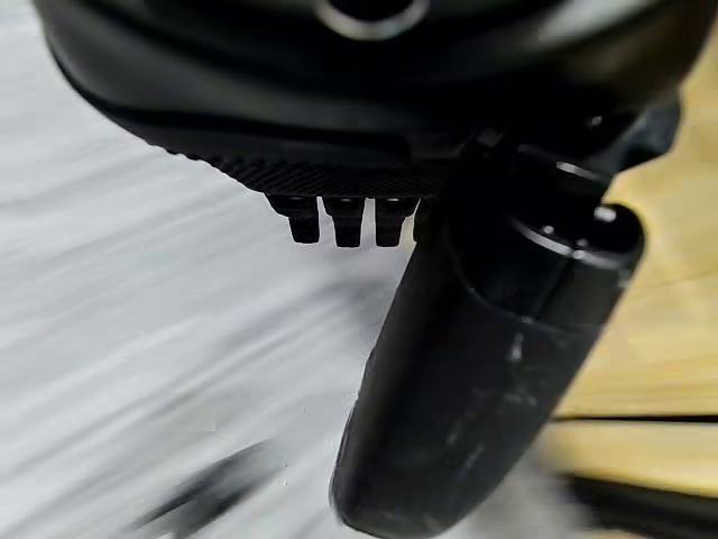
(1) Please tell me whether the surface at [167, 513] or the surface at [412, 506] is farther from the camera.
Solution: The surface at [167, 513].
(2) the surface at [169, 491] or the surface at [429, 455] nearer to camera
Solution: The surface at [429, 455].
(3) depth from camera for the surface at [392, 347]
Measure in mm.
Solution: 67 millimeters.
(4) How far away does the surface at [27, 508] sit from the point where this was shot? Measure in mm.
Solution: 465 millimeters.
(5) How far off is the surface at [27, 508] from the surface at [695, 102]? Measure in mm.
Solution: 883 millimeters.
(6) So how far away from us is the surface at [695, 102] in this picture? Measure in mm.
Solution: 257 millimeters.
(7) Can you estimate how far the surface at [392, 347] is from the surface at [167, 513]? Measure in mm.
Solution: 630 millimeters.
